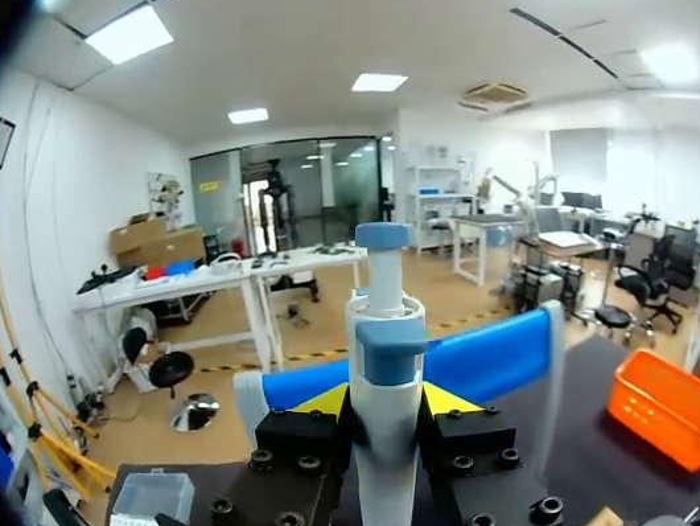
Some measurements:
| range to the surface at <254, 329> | 5.5 ft |
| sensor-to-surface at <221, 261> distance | 5.8 ft |
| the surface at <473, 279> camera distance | 10.0 ft |
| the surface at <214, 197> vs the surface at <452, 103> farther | the surface at <214, 197> |
